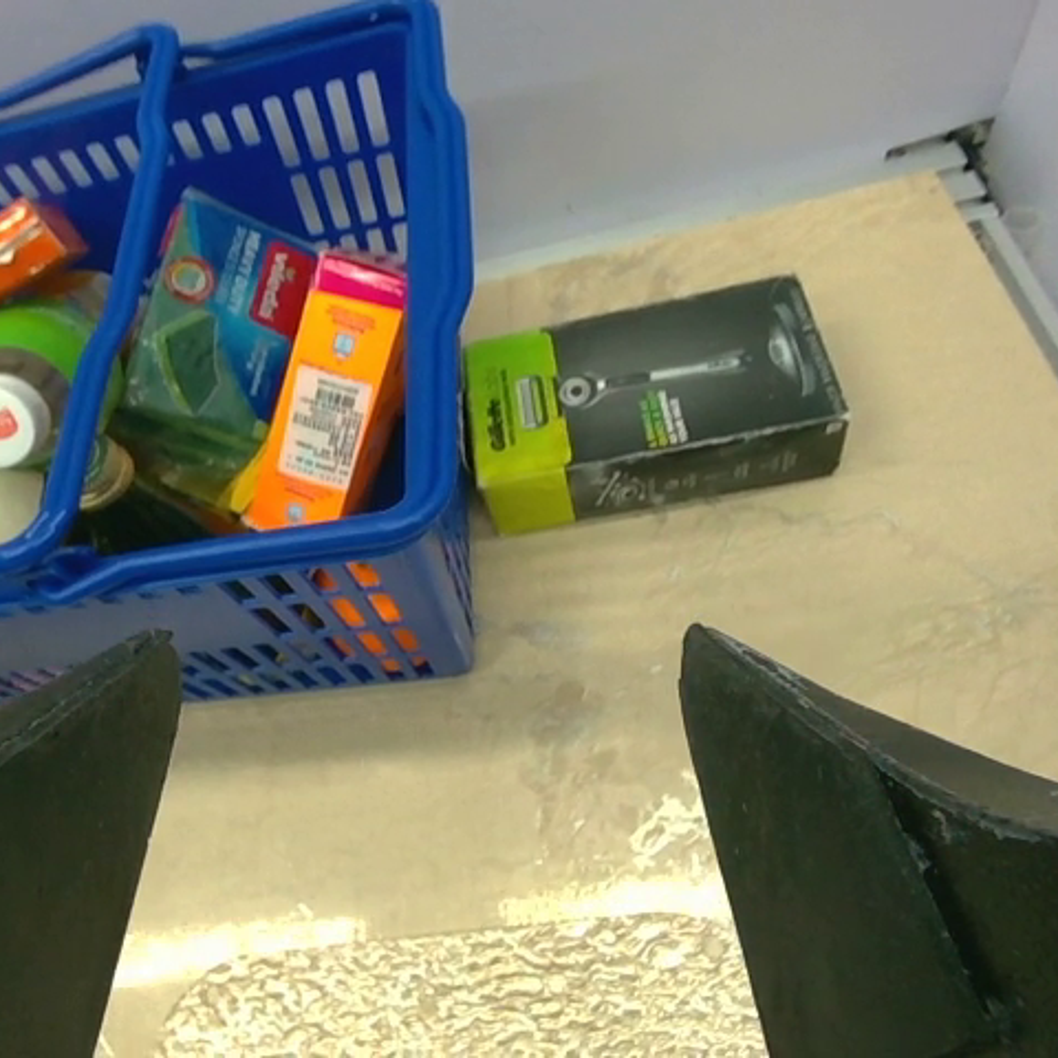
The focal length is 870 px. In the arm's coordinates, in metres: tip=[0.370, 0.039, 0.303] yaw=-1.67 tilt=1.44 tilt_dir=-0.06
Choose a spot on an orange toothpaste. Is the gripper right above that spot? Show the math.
Orange toothpaste: at (340, 397)
Spot straight below the gripper: (598, 910)
Gap right in the image ≈ -0.078 m
Gap up in the image ≈ 0.190 m
Image right, in the arm's axes = (cos(yaw), sin(yaw)) = (cos(-1.67), sin(-1.67)) = (-0.099, -0.995)
Image up, in the arm's axes = (-sin(yaw), cos(yaw)) = (0.995, -0.099)
Move = gap right × image right + gap up × image up = -0.078 × (-0.099, -0.995) + 0.190 × (0.995, -0.099) = (0.197, 0.059) m
New position = tip + move = (0.370, 0.039) + (0.197, 0.059) = (0.567, 0.098) m
Distance to move = √(0.197² + 0.059²) = 0.206 m
Lined up (within 0.02 m)? 0.206 ≥ 0.02, so no
